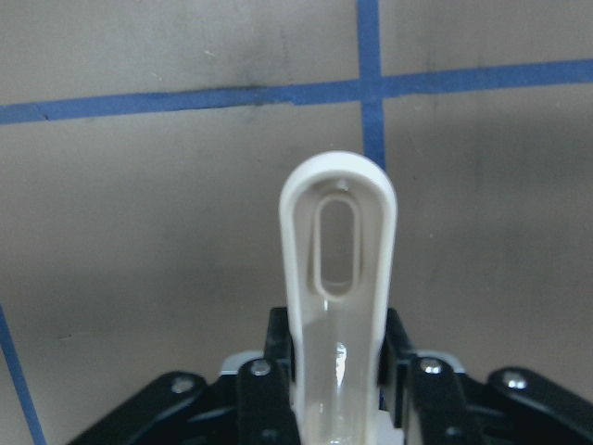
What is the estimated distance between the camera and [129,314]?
262mm

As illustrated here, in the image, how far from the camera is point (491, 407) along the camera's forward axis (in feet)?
0.33

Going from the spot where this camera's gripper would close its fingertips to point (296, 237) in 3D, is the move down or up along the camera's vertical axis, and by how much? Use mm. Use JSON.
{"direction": "up", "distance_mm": 34}

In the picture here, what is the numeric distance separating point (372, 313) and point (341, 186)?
0.149 feet

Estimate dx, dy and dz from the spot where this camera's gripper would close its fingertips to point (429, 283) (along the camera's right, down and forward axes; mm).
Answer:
(56, -6, 72)

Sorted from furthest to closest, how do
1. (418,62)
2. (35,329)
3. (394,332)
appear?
(35,329) > (418,62) > (394,332)

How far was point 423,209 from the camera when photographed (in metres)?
0.22

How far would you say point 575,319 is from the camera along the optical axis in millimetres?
227

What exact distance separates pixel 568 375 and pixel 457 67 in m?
0.18

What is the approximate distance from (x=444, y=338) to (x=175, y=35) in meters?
0.21

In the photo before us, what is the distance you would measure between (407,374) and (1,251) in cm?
25.5

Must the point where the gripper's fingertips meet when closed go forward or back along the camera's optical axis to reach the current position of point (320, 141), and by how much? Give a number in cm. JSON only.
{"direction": "forward", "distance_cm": 5.6}

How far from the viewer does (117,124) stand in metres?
0.23

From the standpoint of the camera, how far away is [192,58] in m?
0.21

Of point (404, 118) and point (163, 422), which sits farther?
point (404, 118)

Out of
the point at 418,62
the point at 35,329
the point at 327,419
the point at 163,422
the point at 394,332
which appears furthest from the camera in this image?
the point at 35,329

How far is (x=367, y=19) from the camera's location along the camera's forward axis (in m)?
0.20

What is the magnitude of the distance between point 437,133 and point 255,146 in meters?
0.09

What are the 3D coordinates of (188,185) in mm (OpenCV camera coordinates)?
(-62, -19, 231)

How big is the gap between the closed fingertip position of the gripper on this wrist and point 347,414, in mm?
35

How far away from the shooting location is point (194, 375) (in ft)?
0.35

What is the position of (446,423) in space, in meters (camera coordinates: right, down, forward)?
(0.026, 0.037, 0.080)

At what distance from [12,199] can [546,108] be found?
0.935 feet

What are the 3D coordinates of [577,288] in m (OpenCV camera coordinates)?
(0.141, 0.034, 0.222)

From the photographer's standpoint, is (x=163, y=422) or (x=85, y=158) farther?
(x=85, y=158)

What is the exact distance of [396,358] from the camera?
12.1 cm

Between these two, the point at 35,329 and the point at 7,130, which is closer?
the point at 7,130
